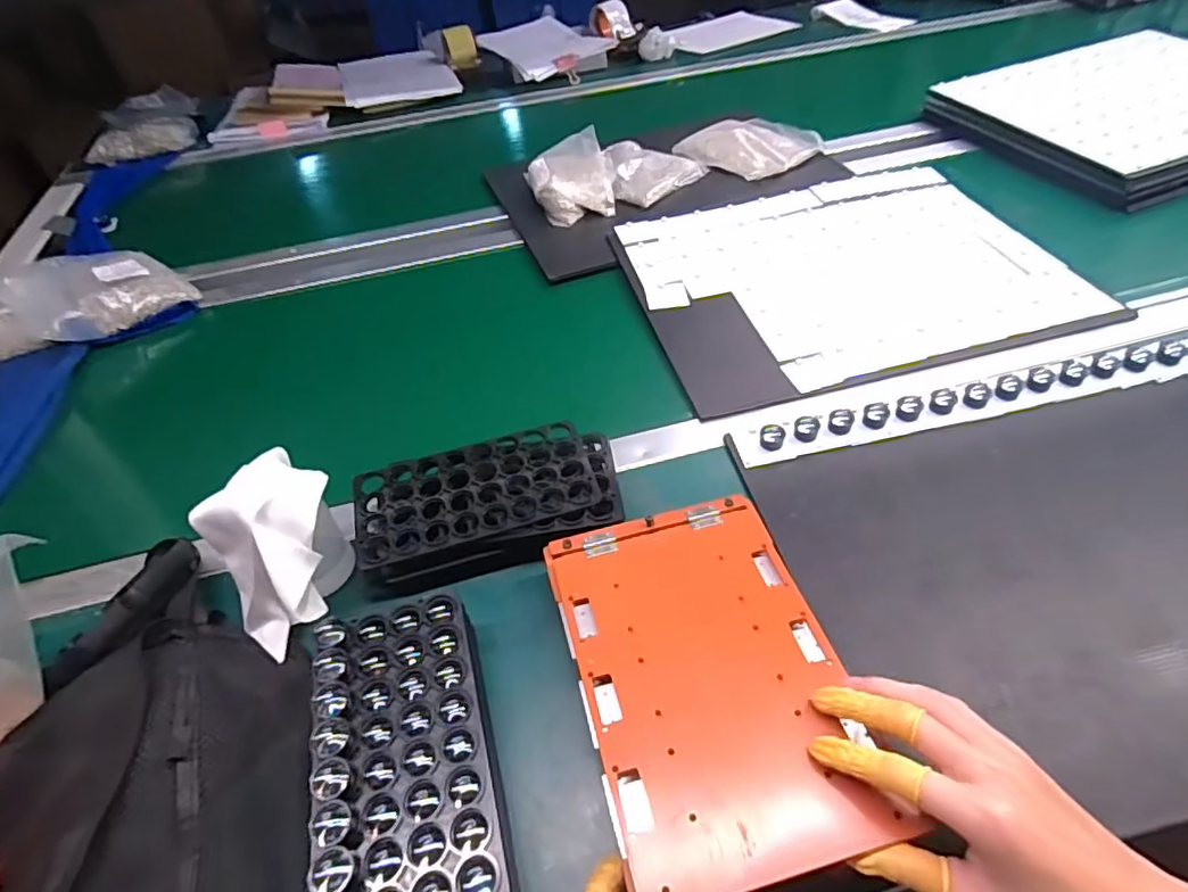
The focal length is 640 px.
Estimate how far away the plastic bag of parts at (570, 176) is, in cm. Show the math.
Opposite edges: (580, 131), (611, 216)
Physical size ≈ 13.3 cm
Apparent size = sqrt((611 - 580)^2 + (216 - 131)^2) = 90 px
Depth = focal length * physical size / apparent size = 640 * 13.3 / 90 = 94.6 cm
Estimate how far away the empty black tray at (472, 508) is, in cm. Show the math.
Opposite edges: (352, 542), (615, 474)
Physical size ≈ 23.3 cm
Apparent size = sqrt((615 - 352)^2 + (542 - 474)^2) = 272 px
Depth = focal length * physical size / apparent size = 640 * 23.3 / 272 = 54.8 cm
